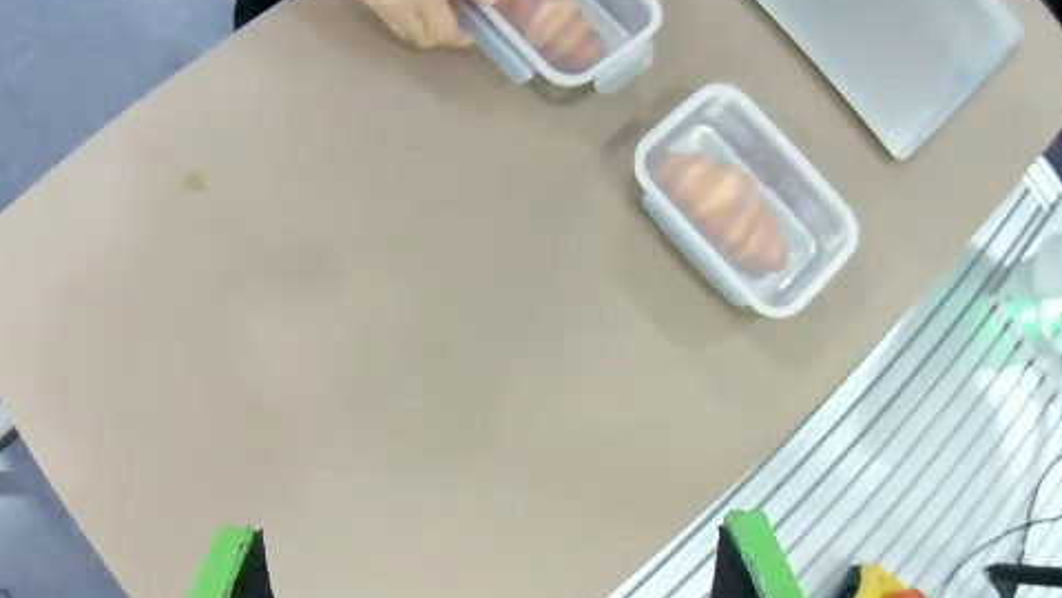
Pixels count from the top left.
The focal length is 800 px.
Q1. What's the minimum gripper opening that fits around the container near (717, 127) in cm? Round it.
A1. about 20 cm

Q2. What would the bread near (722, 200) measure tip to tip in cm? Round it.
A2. about 14 cm

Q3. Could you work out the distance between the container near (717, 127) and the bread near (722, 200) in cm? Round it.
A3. about 8 cm

